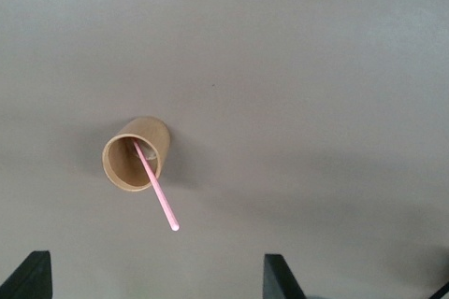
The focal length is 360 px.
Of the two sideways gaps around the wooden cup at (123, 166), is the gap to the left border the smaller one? yes
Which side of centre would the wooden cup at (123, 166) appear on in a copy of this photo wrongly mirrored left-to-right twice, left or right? left
